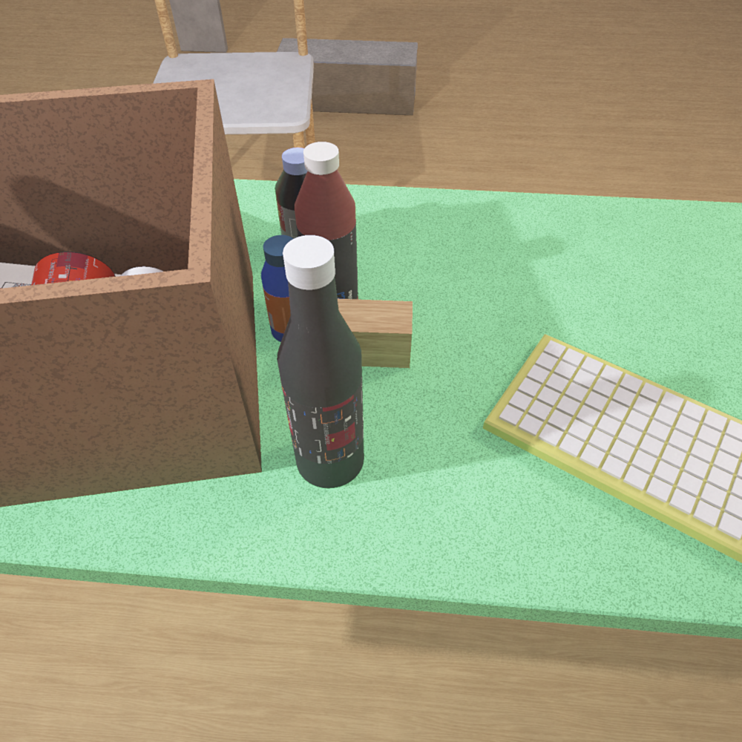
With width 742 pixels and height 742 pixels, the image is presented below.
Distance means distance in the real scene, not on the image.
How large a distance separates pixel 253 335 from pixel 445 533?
269mm

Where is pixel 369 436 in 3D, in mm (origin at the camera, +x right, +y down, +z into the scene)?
(-1, 59, 563)

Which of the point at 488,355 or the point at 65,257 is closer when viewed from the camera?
the point at 65,257

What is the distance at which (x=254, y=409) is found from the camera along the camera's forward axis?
1.765 ft

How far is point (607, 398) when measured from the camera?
0.57 m

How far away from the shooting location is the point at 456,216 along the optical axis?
2.526 feet

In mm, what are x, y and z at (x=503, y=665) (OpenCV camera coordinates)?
(252, 560, 1185)

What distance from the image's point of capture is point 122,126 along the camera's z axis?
541 millimetres

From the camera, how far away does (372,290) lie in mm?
685

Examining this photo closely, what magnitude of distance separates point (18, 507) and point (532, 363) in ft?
1.54

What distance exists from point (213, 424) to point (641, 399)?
377 mm

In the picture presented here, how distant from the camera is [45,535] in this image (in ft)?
1.65

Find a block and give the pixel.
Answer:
[381, 330]

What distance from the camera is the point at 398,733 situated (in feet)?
3.65

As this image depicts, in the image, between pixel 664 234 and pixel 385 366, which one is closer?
pixel 385 366

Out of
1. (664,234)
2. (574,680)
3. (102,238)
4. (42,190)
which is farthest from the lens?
(574,680)

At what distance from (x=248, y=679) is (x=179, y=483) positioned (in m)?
0.81

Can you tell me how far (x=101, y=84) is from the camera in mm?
2691
